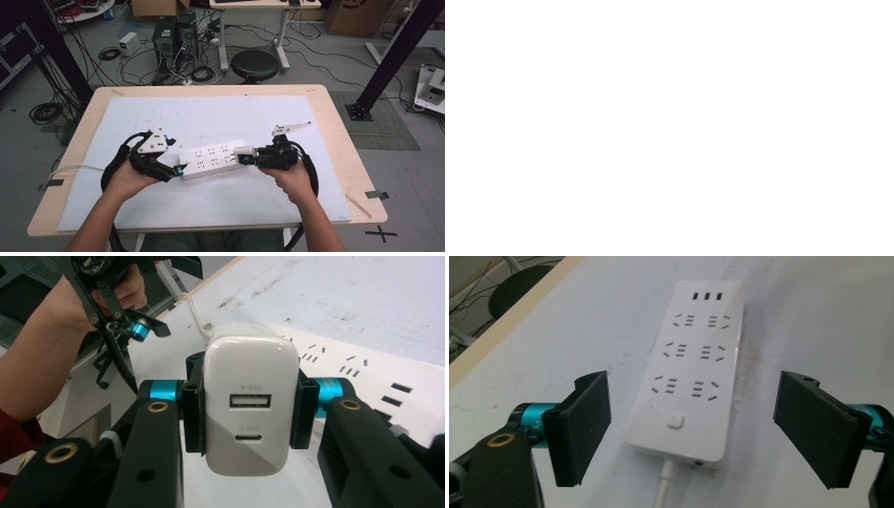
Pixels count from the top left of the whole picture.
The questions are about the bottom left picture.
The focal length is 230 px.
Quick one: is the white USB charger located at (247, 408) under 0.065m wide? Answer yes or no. yes
